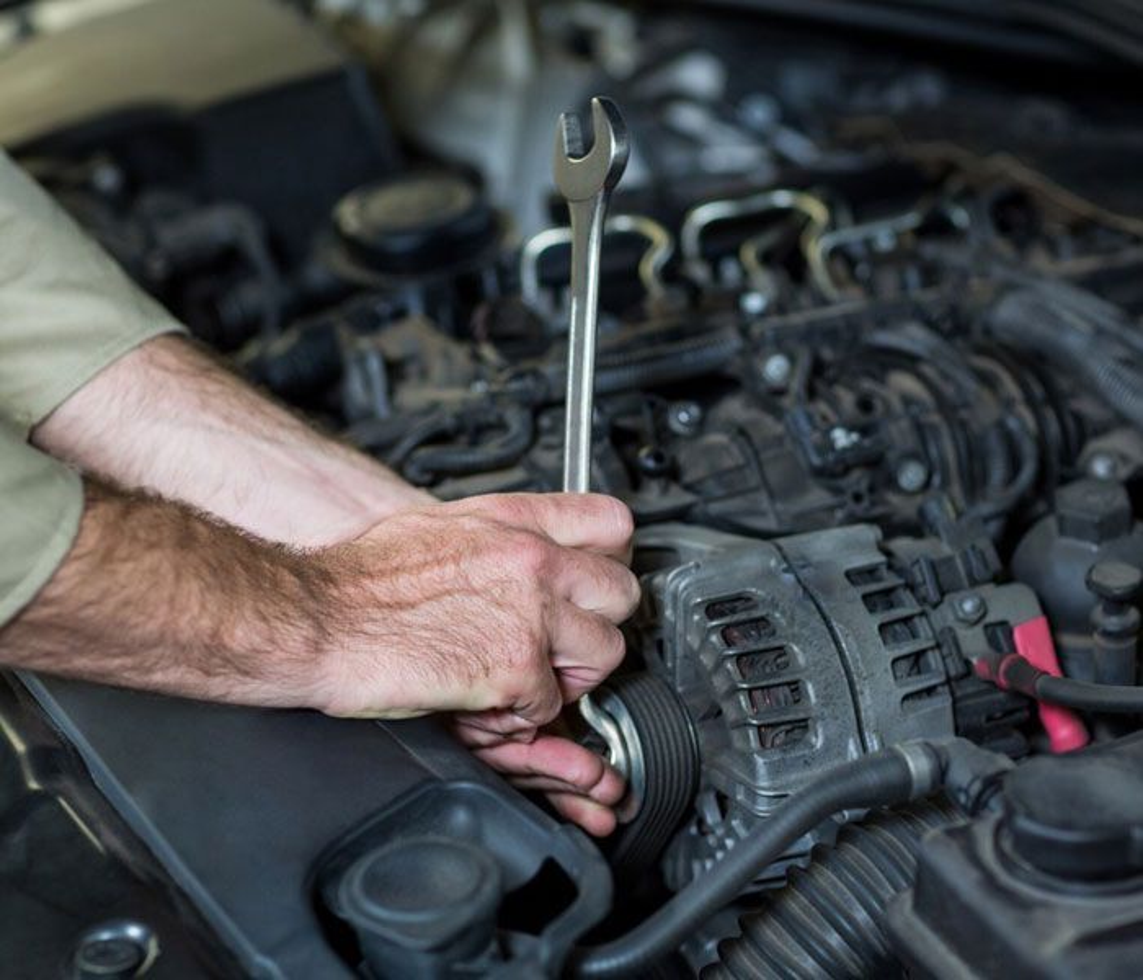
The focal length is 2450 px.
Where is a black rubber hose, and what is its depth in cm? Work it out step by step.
Pixel: (763, 851)
Edge pixels: (573, 975), (926, 743)
Size in pixels = √((926 − 573)² + (975 − 743)²) = 422 px
Real size ≈ 14.5 cm
Depth = focal length × real size ÷ size in pixels = 2450 × 14.5 ÷ 422 = 84.2 cm
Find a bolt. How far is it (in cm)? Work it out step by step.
Pixel: (113, 951)
Edge pixels: (72, 966), (154, 936)
Size in pixels = √((154 − 72)² + (966 − 936)²) = 87 px
Real size ≈ 2.9 cm
Depth = focal length × real size ÷ size in pixels = 2450 × 2.9 ÷ 87 = 81.7 cm
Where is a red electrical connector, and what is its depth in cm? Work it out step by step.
Pixel: (1026, 680)
Edge pixels: (1013, 628), (1073, 750)
Size in pixels = √((1073 − 1013)² + (750 − 628)²) = 136 px
Real size ≈ 5.6 cm
Depth = focal length × real size ÷ size in pixels = 2450 × 5.6 ÷ 136 = 100.9 cm
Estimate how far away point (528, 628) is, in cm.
92.2
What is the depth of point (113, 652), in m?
0.884
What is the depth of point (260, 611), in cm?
89.8
